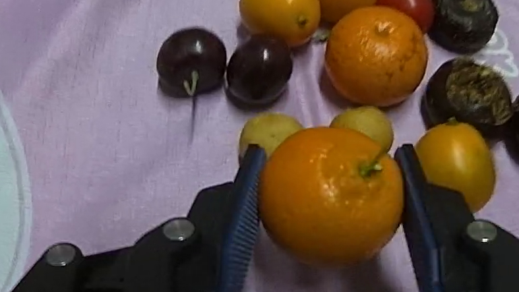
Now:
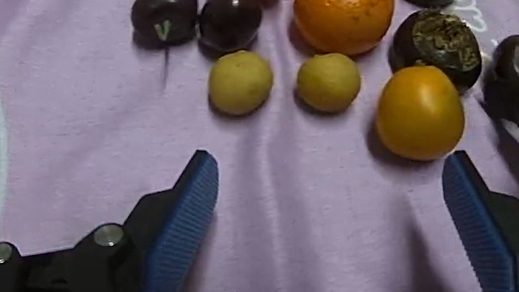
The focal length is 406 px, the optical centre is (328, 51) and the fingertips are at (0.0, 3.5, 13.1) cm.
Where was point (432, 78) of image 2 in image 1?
[465, 136]
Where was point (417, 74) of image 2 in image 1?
[450, 132]
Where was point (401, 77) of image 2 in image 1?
[434, 134]
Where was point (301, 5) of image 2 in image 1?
[333, 57]
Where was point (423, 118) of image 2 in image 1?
[455, 178]
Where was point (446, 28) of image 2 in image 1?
[480, 82]
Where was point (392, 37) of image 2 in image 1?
[425, 87]
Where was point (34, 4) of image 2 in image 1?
[55, 46]
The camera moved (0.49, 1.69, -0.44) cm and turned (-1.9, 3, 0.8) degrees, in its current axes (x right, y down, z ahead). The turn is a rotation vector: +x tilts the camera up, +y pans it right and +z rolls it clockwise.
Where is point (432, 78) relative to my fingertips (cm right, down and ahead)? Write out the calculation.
In image 1: (465, 136)
Lens distortion: too large to triangulate
Depth ≈ 14.9 cm
Right of the camera = (x − centre x) × depth ÷ focal length = (432 − 328) × 14.9 ÷ 406 = 3.8 cm
Down from the camera = (y − centre y) × depth ÷ focal length = (78 − 51) × 14.9 ÷ 406 = 1.0 cm
From the fingertips = (right, down, depth) − fingertips = (3.8, 1.0, 14.9) − (0.0, 3.5, 13.1) = (3.8, -2.5, 1.8) cm
Would closing now pinch that exact spot? no
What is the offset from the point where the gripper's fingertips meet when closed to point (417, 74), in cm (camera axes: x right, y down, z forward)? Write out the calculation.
In image 1: (450, 132)
Lens distortion: too large to triangulate
Depth ≈ 15.0 cm
Right of the camera = (x − centre x) × depth ÷ focal length = (417 − 328) × 15.0 ÷ 406 = 3.3 cm
Down from the camera = (y − centre y) × depth ÷ focal length = (74 − 51) × 15.0 ÷ 406 = 0.8 cm
From the fingertips = (right, down, depth) − fingertips = (3.3, 0.8, 15.0) − (0.0, 3.5, 13.1) = (3.3, -2.7, 1.9) cm
Would closing now pinch that exact spot? no
